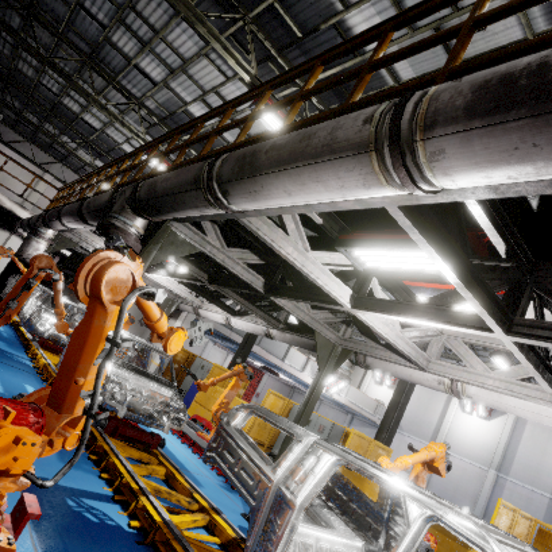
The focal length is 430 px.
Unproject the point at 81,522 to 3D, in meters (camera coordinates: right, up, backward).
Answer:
(-1.98, -2.55, -4.44)

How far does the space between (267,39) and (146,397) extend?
8350mm

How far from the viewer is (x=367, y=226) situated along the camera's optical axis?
4996mm

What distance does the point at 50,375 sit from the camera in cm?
1067

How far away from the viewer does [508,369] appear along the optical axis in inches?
218

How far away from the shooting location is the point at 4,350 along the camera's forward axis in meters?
11.8

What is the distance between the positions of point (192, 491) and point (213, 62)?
10683mm

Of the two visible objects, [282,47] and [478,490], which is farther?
[478,490]

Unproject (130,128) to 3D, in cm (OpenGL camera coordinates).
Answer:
(-511, 517, -1617)

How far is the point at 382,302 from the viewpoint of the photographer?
5.07m

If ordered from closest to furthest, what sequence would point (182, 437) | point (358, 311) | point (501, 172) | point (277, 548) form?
point (501, 172) → point (277, 548) → point (358, 311) → point (182, 437)

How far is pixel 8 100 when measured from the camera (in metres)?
23.3

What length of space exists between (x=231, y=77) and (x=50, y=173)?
2067cm

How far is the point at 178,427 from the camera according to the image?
317 inches

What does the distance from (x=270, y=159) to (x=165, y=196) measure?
194 centimetres

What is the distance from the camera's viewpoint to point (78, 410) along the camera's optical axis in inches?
121

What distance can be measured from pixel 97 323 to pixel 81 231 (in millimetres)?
9129

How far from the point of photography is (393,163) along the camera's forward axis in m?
2.14

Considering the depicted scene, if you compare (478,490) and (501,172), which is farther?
(478,490)

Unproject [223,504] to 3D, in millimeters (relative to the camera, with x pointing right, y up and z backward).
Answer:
(-902, -4013, -7412)

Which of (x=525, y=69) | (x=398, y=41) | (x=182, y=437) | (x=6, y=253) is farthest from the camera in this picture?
(x=6, y=253)

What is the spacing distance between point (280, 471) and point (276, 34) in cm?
967

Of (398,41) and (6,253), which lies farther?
(6,253)
